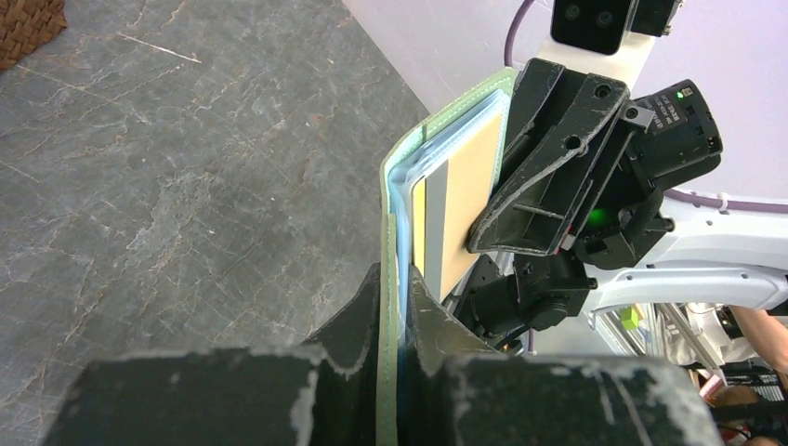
L/R offset to the basket located at (20, 37) from the tips? Roughly is fine.
My estimate is 0.25 metres to the left.

How far away does the basket located at (20, 37) sit from the point where this was shot? Roughly is fine.
Around 0.27 metres.

